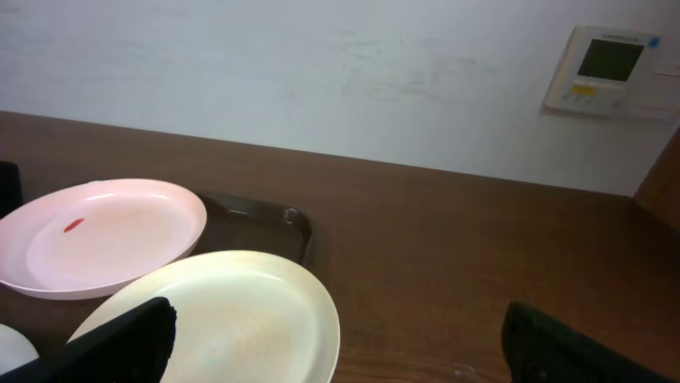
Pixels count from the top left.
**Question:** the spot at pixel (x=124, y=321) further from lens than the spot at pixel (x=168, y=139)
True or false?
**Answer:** false

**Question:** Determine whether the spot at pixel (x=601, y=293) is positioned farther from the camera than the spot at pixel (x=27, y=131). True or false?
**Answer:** false

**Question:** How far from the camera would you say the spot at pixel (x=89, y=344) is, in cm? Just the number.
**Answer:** 6.7

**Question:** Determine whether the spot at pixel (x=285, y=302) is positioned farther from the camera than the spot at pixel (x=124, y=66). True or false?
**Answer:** false

